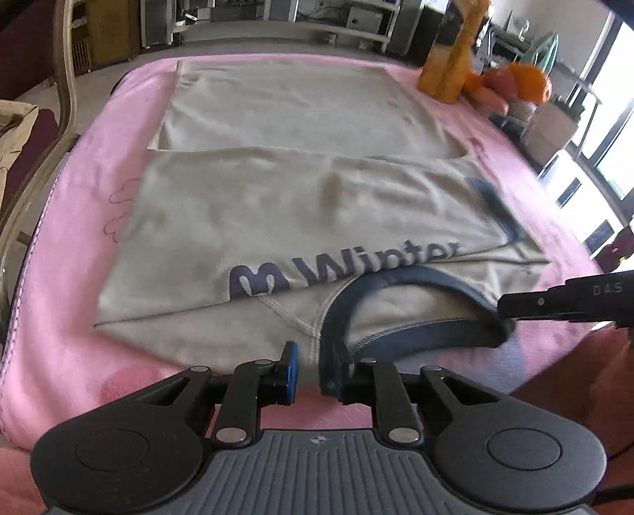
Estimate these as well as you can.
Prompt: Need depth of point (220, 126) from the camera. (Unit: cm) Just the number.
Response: 28.1

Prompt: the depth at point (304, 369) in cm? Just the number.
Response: 16.2

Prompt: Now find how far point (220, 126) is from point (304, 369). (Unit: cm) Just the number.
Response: 26.9

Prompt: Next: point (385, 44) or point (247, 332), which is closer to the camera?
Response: point (247, 332)

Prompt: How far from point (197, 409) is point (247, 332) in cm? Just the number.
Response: 9.6

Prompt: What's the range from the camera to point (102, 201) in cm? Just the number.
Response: 20.4

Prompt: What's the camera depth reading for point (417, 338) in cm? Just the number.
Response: 18.1

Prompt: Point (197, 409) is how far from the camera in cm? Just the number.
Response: 7.3

